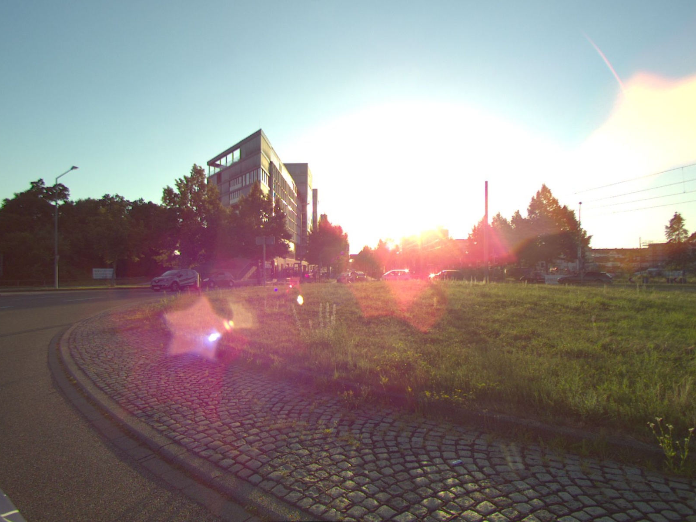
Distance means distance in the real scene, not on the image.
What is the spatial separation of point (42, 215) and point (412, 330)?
71829 millimetres

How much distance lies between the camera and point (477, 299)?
14.7m

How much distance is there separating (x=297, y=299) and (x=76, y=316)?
729 cm

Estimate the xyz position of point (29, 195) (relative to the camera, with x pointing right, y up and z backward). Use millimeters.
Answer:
(-50092, 9934, -65039)

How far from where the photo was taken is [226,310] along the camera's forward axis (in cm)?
1203

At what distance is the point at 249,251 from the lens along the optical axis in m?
54.0

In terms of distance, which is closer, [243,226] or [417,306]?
[417,306]

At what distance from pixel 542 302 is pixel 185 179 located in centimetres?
4212

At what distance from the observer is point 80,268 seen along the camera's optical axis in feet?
206

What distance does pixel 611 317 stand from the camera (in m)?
9.76

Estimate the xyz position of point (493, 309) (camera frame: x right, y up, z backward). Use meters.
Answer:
(3.84, -1.24, -11.83)

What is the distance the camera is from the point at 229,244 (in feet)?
156

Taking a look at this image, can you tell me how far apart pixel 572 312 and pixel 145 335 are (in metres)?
9.79

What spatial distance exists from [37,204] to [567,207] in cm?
7833

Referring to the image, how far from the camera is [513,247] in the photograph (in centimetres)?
8197

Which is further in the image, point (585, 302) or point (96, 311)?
point (96, 311)

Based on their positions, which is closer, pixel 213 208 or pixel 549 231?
pixel 213 208

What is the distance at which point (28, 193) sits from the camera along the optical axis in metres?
64.3

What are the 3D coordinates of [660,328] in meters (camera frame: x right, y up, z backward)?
(5.58, -1.17, -8.21)

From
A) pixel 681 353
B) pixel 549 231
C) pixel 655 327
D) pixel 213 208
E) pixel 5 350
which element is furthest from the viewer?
pixel 549 231

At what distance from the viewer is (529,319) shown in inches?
378

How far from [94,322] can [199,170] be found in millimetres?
41695

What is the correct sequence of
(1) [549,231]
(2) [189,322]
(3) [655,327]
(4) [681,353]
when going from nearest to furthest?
(4) [681,353], (3) [655,327], (2) [189,322], (1) [549,231]
